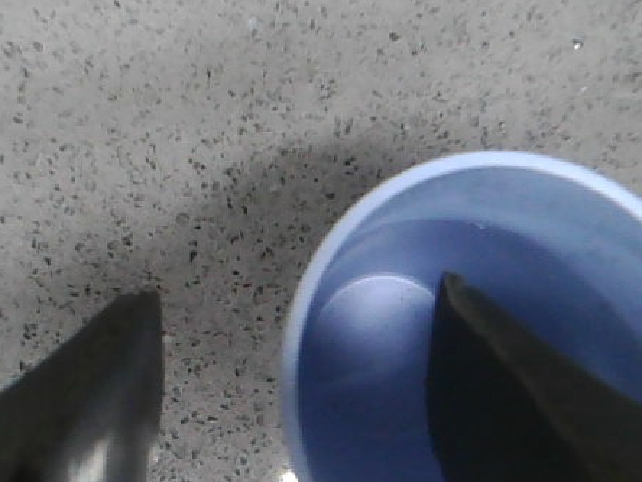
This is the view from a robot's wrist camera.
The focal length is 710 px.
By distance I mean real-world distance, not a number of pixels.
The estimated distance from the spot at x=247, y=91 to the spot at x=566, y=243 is 11.9cm.
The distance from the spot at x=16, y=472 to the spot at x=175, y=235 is 15.4cm.
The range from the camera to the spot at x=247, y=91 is 22.9cm.
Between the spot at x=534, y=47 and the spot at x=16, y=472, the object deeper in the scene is the spot at x=534, y=47.
